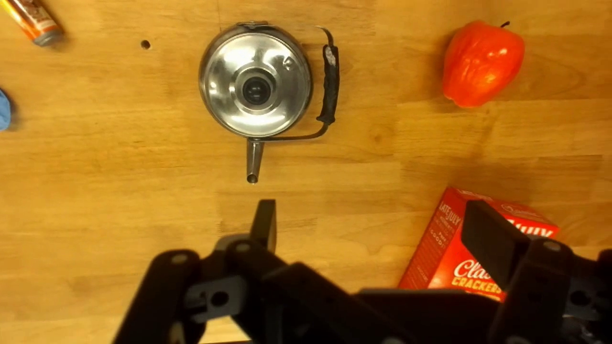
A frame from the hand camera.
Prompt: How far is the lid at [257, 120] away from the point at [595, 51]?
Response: 41.1 cm

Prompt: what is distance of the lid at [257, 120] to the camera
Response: 34.5 cm

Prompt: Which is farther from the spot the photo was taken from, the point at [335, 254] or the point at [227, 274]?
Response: the point at [335, 254]

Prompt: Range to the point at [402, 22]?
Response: 38.7 cm

